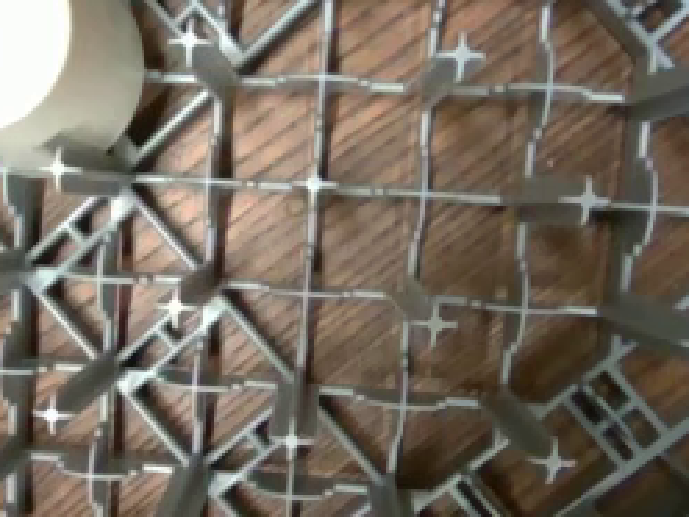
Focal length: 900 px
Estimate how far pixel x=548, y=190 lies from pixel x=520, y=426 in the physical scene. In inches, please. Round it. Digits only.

3

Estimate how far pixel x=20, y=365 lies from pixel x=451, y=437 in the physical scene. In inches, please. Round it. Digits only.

7

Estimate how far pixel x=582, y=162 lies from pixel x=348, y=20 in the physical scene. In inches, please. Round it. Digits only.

4

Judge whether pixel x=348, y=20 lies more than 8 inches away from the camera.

yes

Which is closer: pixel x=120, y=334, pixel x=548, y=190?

pixel x=548, y=190

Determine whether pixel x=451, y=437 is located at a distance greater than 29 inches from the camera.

no

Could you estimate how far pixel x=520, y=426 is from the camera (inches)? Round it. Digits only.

12

